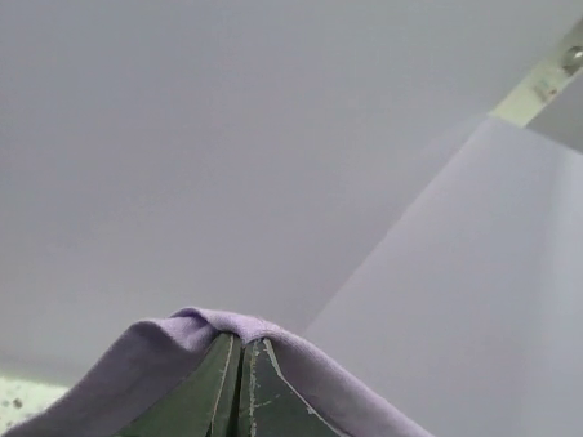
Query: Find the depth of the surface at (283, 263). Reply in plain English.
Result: The depth is 1.052 metres.
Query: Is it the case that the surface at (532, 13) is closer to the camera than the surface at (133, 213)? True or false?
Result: false
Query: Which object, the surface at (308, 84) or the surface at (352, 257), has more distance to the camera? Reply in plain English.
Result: The surface at (352, 257), by depth.
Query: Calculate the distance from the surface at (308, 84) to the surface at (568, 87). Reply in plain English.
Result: Approximately 0.585 metres.
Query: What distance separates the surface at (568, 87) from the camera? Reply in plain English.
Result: I'd estimate 1.067 metres.
